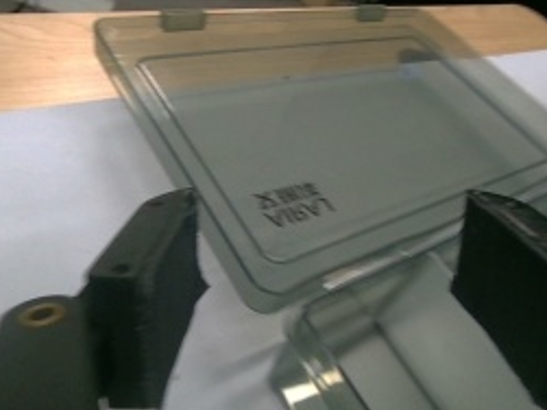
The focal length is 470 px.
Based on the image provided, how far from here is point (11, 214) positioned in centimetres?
15.9

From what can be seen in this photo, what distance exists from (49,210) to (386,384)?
0.422ft

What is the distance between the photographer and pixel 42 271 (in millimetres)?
148

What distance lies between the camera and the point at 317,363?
11.4cm

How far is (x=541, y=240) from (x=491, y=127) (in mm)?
232

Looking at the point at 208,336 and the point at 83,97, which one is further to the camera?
the point at 83,97

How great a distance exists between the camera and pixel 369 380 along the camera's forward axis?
0.154 m

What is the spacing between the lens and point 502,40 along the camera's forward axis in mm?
437

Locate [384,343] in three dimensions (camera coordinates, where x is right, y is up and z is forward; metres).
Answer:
(0.039, -0.048, 0.164)

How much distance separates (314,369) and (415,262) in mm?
51

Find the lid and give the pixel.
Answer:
(295, 206)

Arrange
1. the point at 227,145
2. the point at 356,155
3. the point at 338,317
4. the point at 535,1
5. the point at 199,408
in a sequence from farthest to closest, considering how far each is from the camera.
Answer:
1. the point at 535,1
2. the point at 356,155
3. the point at 227,145
4. the point at 338,317
5. the point at 199,408

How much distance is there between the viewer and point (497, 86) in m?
0.324

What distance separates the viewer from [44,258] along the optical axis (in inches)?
5.97

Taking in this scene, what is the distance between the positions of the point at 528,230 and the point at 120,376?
7.1 cm

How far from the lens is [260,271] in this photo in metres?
0.138

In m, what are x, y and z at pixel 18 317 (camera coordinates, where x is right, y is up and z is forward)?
(-0.039, -0.017, 0.072)

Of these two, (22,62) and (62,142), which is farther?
(22,62)
